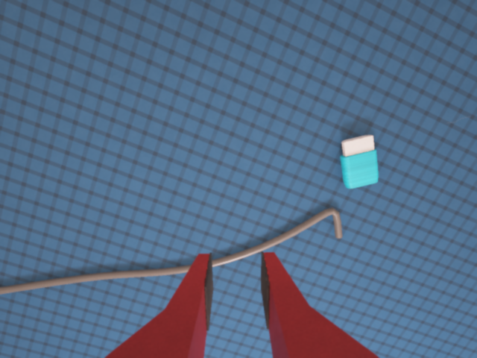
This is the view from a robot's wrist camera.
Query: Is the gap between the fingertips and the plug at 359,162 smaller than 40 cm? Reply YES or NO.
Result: YES
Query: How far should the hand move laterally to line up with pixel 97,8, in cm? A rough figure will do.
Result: left 10
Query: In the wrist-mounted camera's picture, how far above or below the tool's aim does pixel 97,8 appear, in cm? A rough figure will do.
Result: up 13
